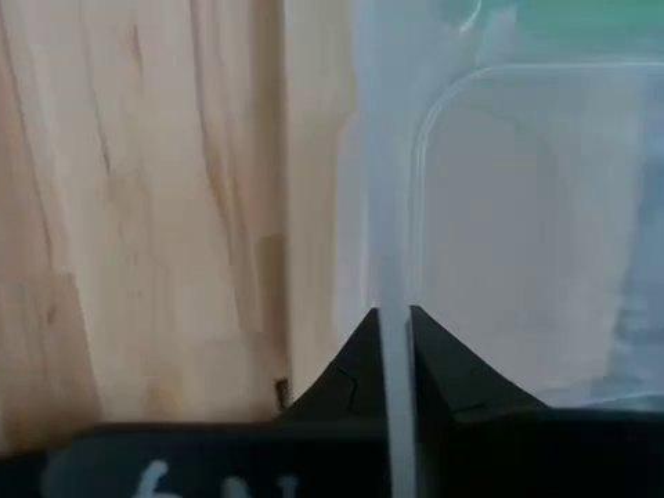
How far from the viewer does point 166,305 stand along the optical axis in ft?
0.795

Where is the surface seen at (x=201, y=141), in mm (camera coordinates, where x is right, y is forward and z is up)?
(-66, 232, 55)

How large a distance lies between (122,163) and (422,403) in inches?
7.95

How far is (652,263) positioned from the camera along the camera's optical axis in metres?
0.270

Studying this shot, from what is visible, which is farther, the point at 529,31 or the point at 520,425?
the point at 529,31

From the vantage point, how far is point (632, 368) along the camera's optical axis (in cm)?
28.5

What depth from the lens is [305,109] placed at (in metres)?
0.201

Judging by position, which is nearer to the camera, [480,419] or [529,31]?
[480,419]

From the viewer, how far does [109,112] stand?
217 mm

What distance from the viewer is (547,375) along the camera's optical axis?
27.8 cm

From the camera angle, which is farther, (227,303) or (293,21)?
(227,303)

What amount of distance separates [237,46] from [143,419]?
20.6cm

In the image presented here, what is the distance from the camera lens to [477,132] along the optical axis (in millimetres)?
242

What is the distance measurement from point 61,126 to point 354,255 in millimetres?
151

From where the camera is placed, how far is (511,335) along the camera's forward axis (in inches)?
10.60

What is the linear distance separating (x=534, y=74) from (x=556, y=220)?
8.2cm

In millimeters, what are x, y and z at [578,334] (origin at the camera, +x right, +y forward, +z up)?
(153, 275, -53)

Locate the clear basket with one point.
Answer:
(389, 237)
